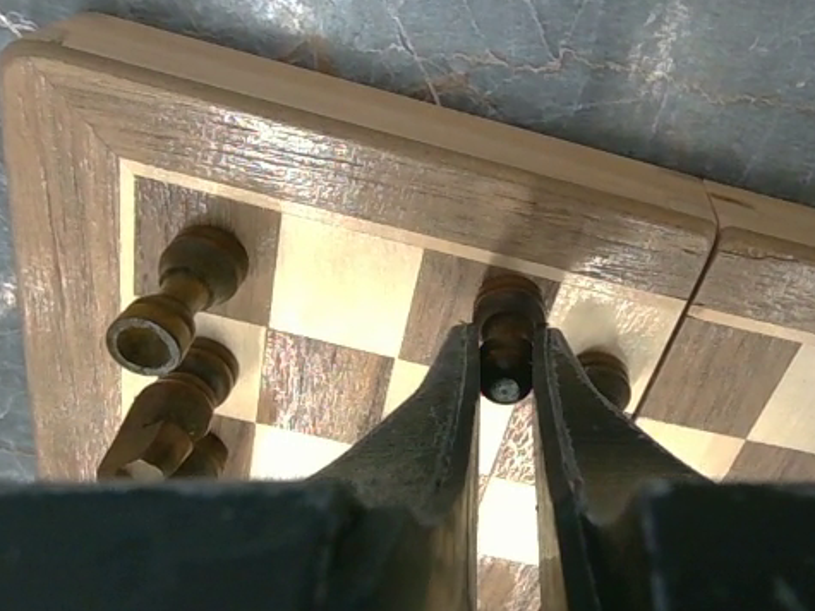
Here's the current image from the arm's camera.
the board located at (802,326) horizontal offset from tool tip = 6.5 cm to the right
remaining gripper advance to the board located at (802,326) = 0.9 cm
